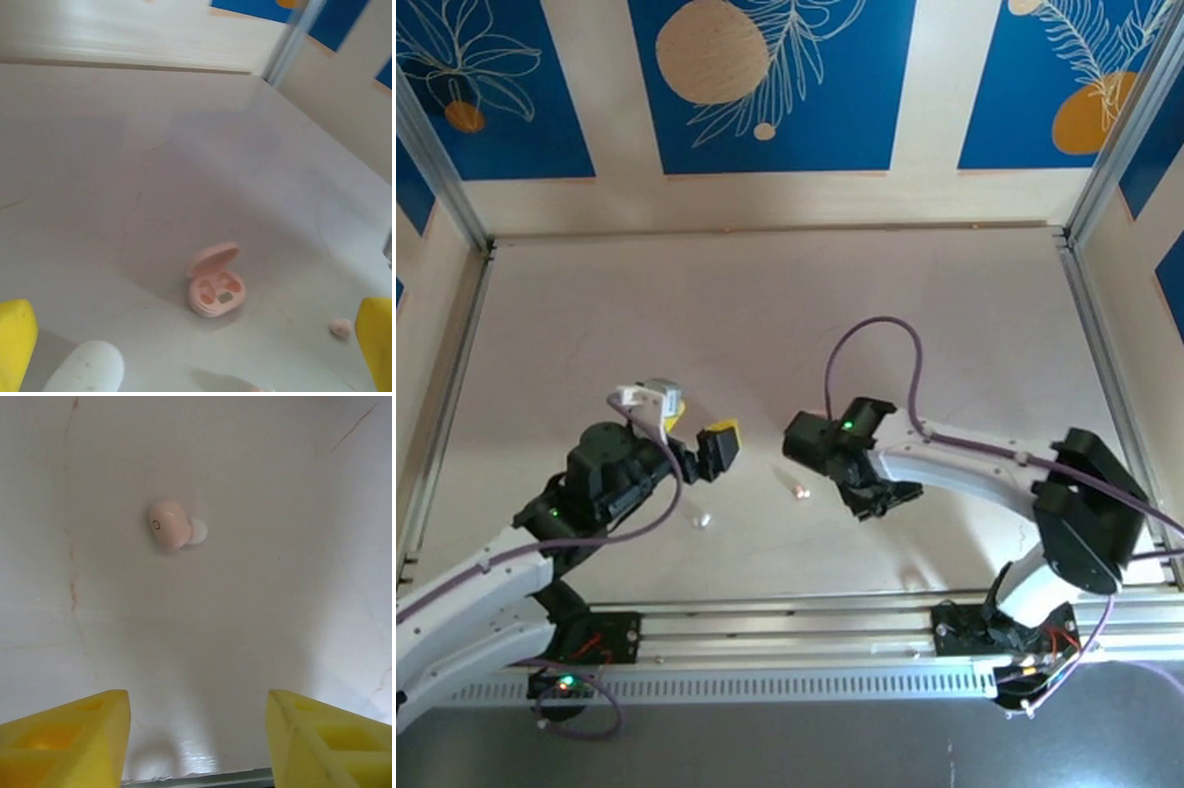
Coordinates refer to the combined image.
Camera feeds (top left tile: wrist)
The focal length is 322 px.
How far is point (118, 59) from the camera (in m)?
0.61
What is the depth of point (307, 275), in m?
0.38
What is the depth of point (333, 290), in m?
0.38
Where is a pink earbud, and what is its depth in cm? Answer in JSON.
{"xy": [341, 328], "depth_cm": 33.7}
